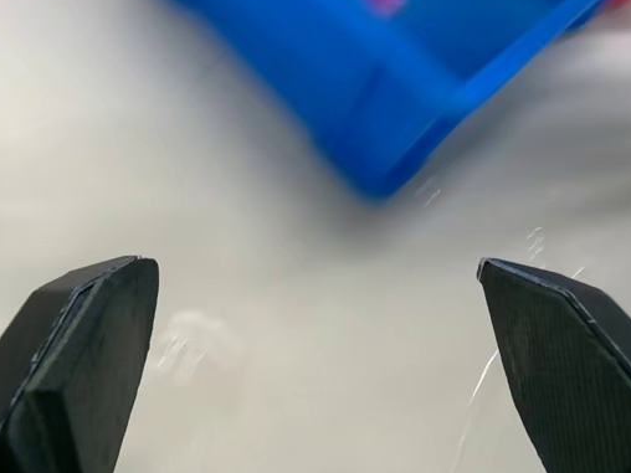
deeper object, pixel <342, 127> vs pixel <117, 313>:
pixel <342, 127>
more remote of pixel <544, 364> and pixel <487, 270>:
pixel <487, 270>
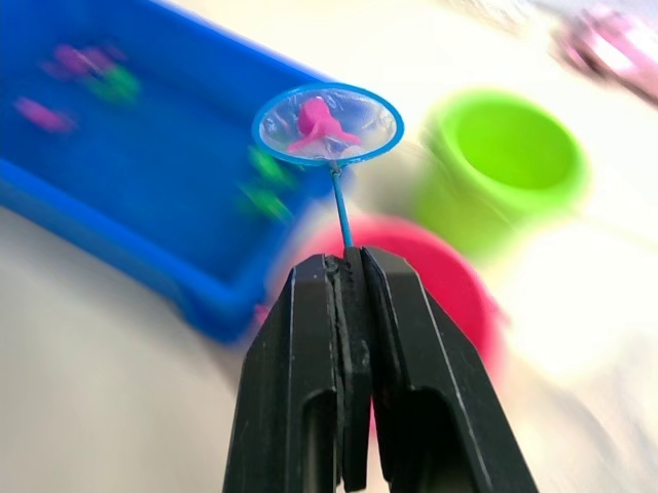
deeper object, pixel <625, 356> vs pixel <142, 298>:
pixel <625, 356>
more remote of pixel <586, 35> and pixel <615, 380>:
pixel <586, 35>
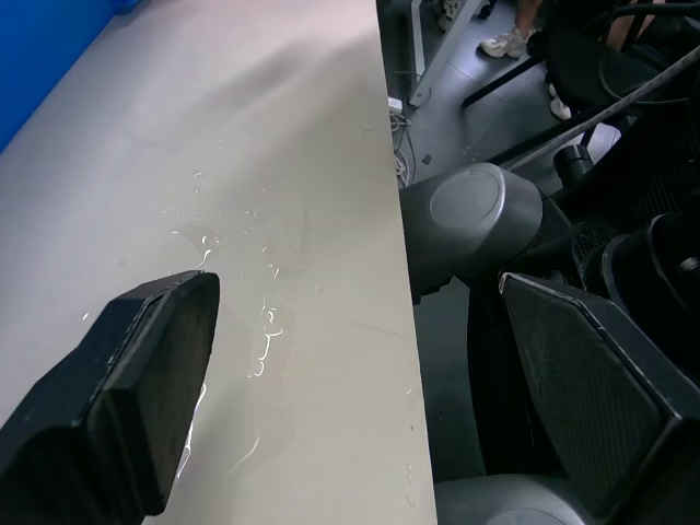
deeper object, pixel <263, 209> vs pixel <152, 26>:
pixel <152, 26>
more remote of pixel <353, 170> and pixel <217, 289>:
pixel <353, 170>
